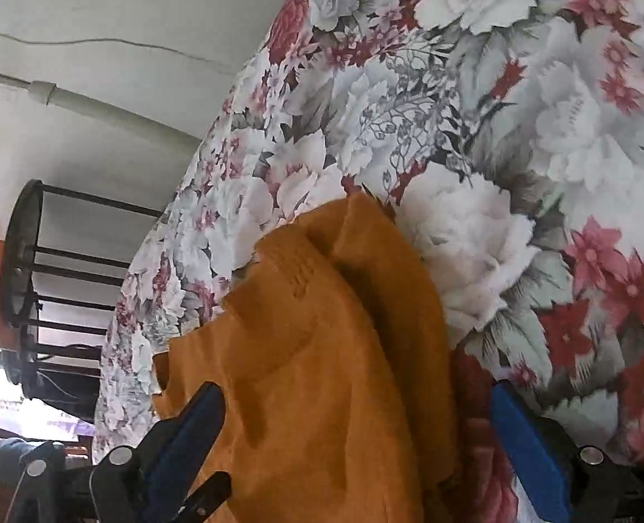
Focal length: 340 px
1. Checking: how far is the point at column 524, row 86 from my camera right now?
99 mm.
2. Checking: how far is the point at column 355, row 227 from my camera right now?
137 mm.
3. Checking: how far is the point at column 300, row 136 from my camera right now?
206 mm.
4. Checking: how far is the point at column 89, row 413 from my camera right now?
1150 mm.
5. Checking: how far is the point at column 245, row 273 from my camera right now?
238 mm.
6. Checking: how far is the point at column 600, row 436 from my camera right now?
61 mm.
